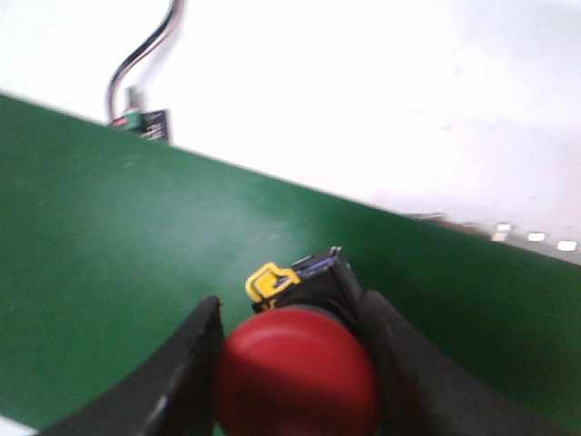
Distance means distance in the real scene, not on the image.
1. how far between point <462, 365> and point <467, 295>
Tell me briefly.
Just about 3.1 centimetres.
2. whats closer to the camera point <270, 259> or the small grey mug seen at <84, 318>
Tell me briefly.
I don't see a small grey mug.
